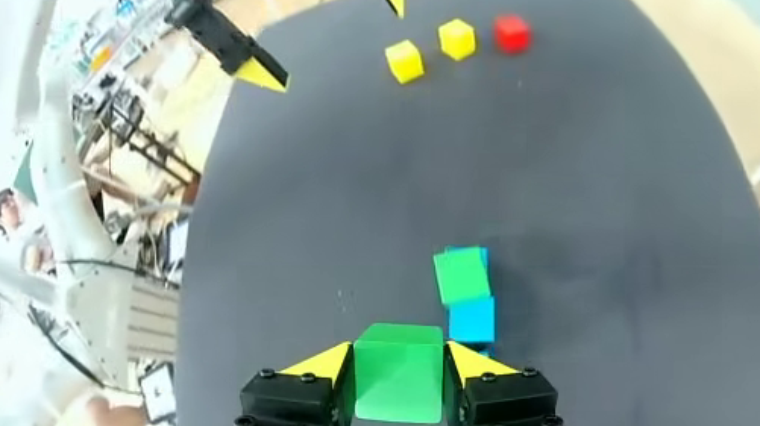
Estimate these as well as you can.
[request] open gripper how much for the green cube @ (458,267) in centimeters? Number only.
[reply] 3.0
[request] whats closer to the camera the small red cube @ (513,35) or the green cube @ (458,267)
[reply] green cube
